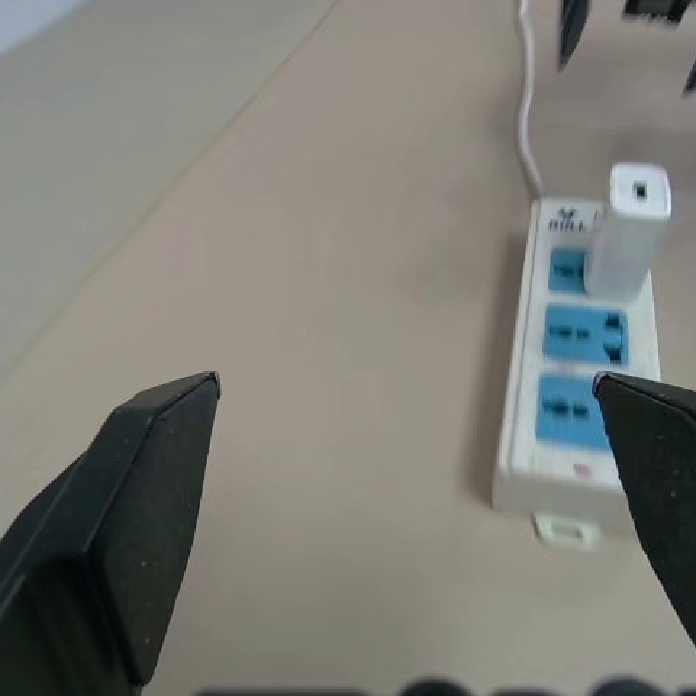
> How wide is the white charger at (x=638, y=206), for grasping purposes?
The white charger at (x=638, y=206): about 23 mm.
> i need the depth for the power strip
The camera is 206 mm from the power strip.
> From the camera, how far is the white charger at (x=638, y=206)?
Roughly 221 mm from the viewpoint.
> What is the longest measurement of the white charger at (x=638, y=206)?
Looks like 57 mm.
